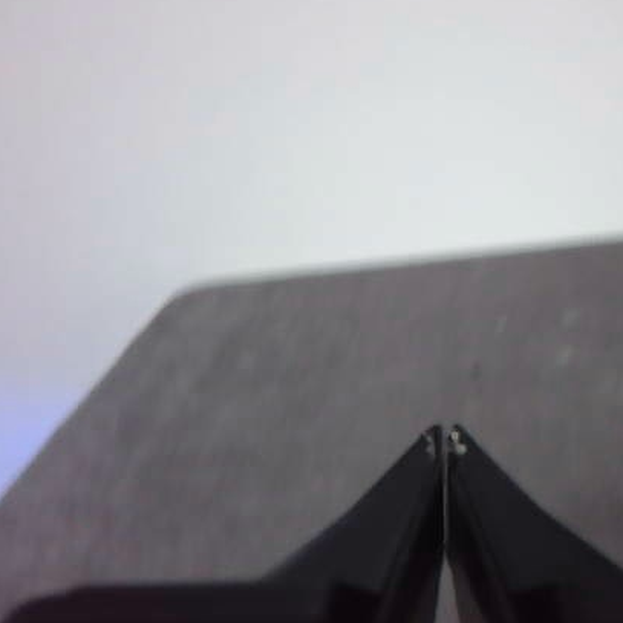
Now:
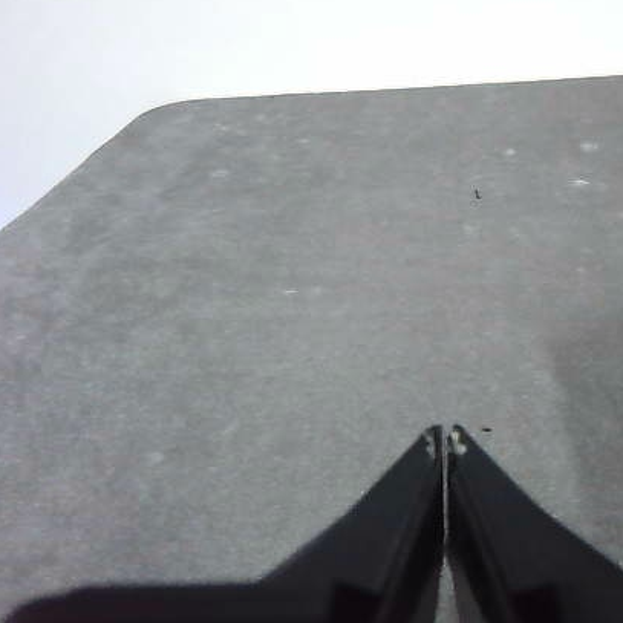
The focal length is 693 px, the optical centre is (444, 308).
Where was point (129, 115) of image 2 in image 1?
[160, 298]
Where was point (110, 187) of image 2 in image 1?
[150, 377]
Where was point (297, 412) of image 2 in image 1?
hidden
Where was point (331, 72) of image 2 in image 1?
[340, 252]
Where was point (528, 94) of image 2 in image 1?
[515, 262]
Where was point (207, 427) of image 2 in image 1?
out of view
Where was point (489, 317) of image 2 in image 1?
hidden
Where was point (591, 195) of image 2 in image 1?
[575, 368]
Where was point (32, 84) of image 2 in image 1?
[74, 277]
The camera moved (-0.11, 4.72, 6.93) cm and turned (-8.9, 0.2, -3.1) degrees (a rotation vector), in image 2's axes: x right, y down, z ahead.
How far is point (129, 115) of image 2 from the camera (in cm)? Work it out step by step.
In image 1: (160, 298)
Lens distortion: small
Without the rotation = (160, 298) rotated by (8.9, -0.2, 3.1) degrees = (156, 173)
Shift in y = 173 - 115 = 58 px
Pixels from centre = 173 - 308 = -135 px
Depth = (focal length * move down - pixels from centre * move ahead) / shift = (693 * 4.72 - (-135) * 6.93) / 58 = (3270.96 - (-935.55)) / 58 = 4206.51 / 58 = 72.5 cm
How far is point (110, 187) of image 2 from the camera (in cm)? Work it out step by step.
In image 1: (150, 377)
Lens distortion: small
Without the rotation = (150, 377) rotated by (8.9, -0.2, 3.1) degrees = (147, 253)
Shift in y = 253 - 187 = 66 px
Pixels from centre = 253 - 308 = -55 px
Depth = (focal length * move down - pixels from centre * move ahead) / shift = (693 * 4.72 - (-55) * 6.93) / 66 = (3270.96 - (-381.15)) / 66 = 3652.11 / 66 = 55.3 cm
